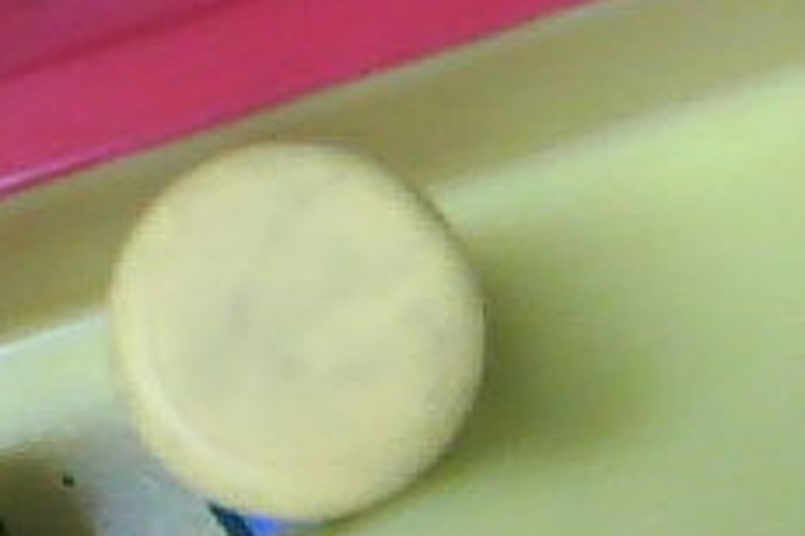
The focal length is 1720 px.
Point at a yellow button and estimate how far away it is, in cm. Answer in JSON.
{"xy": [292, 296], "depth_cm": 17.3}
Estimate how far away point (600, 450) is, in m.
0.250
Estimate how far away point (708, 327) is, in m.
0.252
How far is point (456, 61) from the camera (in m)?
0.224
